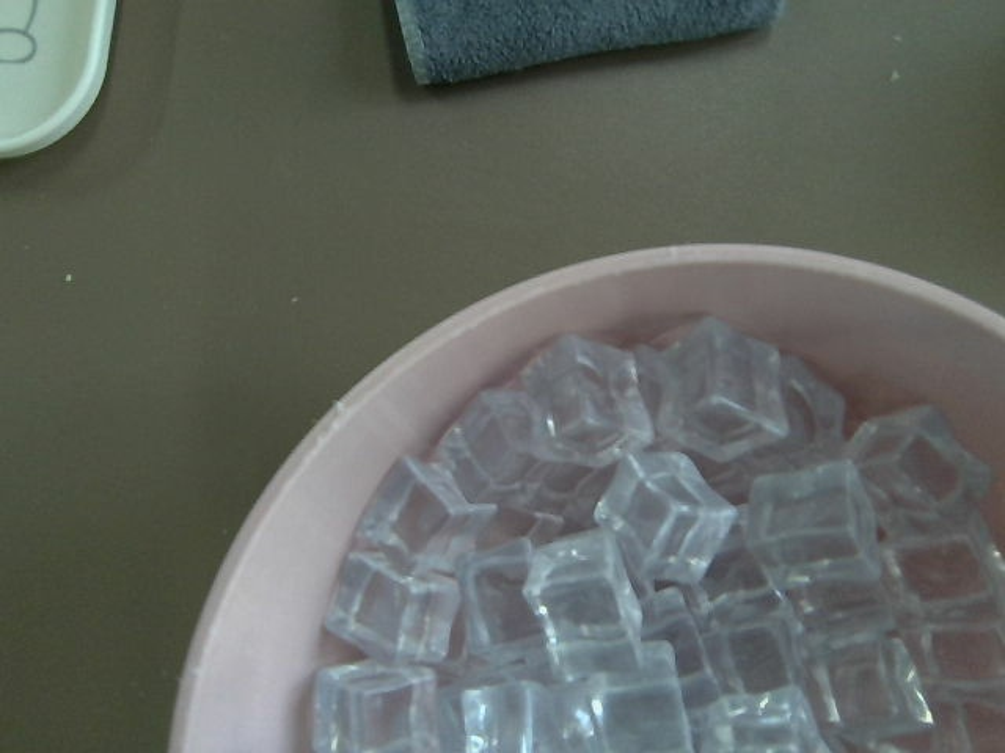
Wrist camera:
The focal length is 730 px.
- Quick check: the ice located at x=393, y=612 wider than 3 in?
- no
